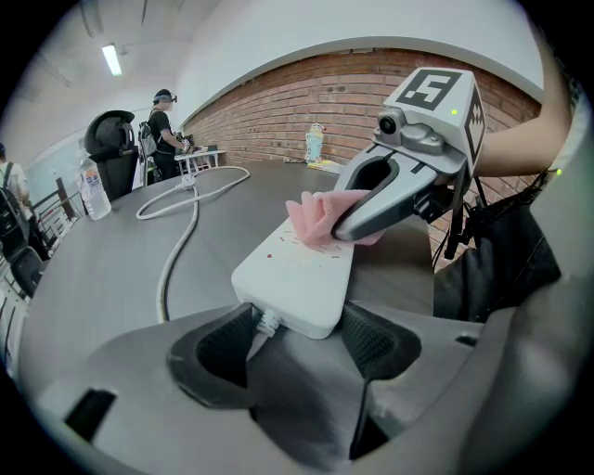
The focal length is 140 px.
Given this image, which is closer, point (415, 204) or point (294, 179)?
point (415, 204)

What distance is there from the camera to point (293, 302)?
0.278ft

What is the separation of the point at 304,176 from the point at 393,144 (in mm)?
400

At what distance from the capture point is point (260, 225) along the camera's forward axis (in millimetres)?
207

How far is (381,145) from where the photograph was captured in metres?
0.125

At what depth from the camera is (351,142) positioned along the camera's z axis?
65.9 centimetres

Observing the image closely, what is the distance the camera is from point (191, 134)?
2.286 m

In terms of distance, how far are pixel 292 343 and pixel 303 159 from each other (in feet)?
3.352

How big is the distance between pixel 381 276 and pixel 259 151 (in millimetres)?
1379

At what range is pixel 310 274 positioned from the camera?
0.105 metres

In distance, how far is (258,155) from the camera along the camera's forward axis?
118.6 centimetres

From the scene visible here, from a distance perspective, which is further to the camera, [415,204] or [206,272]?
[206,272]

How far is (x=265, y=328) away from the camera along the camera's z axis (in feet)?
0.295

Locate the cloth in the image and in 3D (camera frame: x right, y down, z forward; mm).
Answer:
(316, 219), at (16, -14, 117)

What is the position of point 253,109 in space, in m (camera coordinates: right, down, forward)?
(-0.385, -1.131, 0.975)

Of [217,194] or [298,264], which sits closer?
[298,264]

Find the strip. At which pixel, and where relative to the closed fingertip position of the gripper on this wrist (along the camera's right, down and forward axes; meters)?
(299, 269), offset (-0.006, -0.027, -0.002)

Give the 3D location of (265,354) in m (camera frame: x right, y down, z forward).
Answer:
(-0.022, 0.083, 0.079)

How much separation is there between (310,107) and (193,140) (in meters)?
3.143
